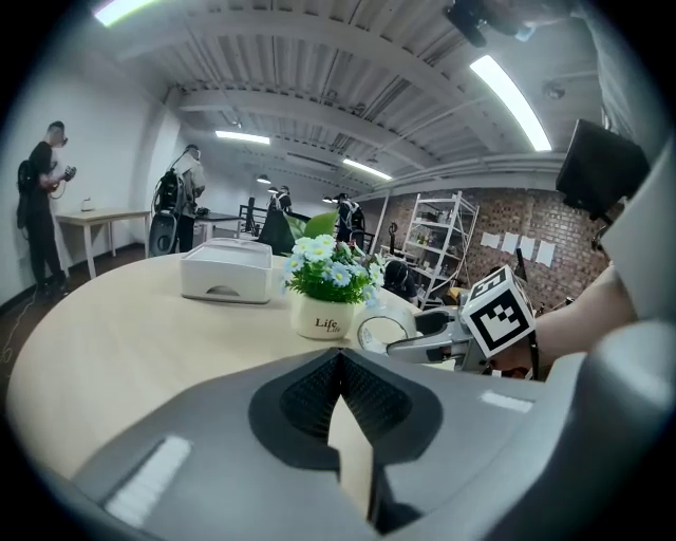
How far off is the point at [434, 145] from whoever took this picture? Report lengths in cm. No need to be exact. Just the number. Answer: 219
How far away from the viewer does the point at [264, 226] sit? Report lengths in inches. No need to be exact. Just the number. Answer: 56
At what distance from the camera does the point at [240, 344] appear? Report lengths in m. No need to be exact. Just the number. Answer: 0.21
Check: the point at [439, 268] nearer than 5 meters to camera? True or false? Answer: True
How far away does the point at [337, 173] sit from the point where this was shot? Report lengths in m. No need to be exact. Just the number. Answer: 4.49
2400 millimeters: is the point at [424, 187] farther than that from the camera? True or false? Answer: True
